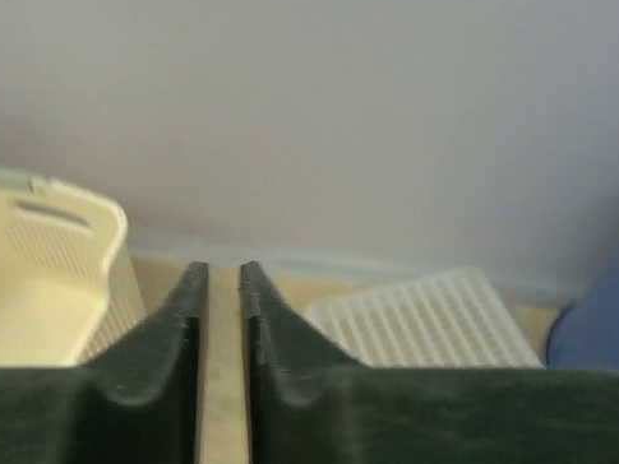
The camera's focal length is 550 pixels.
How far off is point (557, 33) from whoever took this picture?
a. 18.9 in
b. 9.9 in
a. 18.9 in
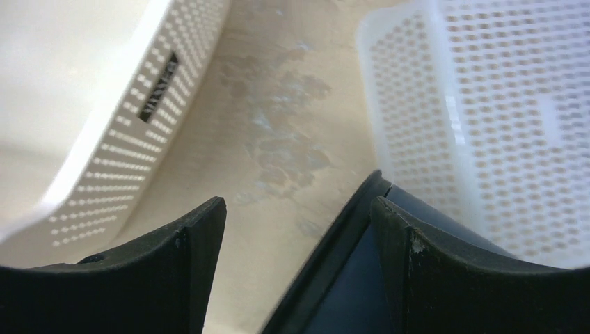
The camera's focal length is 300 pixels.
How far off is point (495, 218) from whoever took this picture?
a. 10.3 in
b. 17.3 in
a. 10.3 in
